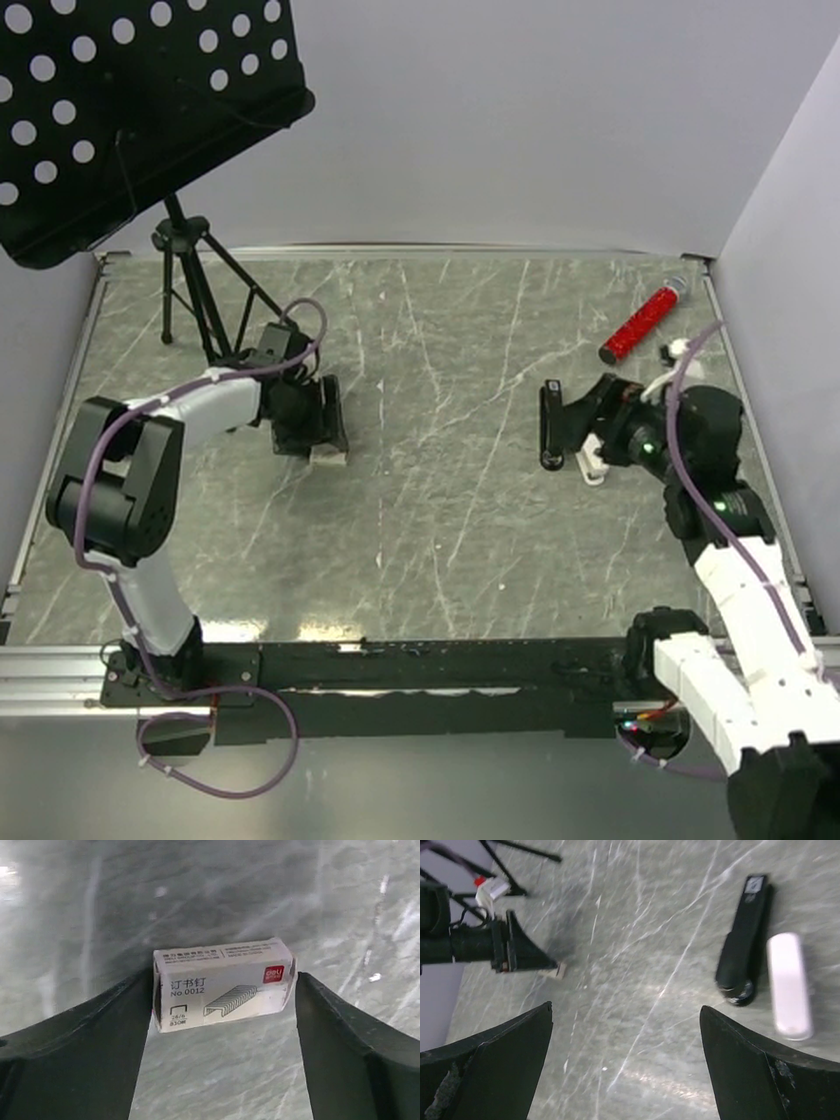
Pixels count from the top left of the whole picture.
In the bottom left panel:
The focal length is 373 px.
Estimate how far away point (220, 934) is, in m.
0.153
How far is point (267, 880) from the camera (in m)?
0.148
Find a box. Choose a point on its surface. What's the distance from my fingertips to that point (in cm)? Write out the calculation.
Where the fingertips would meet: at (222, 977), depth: about 14.9 cm
Box: at (219, 979), depth: about 14.3 cm
Ahead = object depth - fingertip depth = 14.3 - 14.9 = -0.6 cm
Right of the fingertips: about -0.1 cm
Down from the fingertips: about 0.0 cm
Distance = sqrt(ahead^2 + right^2 + down^2) = sqrt((-0.6)^2 + (-0.1)^2 + 0.0^2) = 0.6 cm
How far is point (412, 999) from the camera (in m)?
0.224
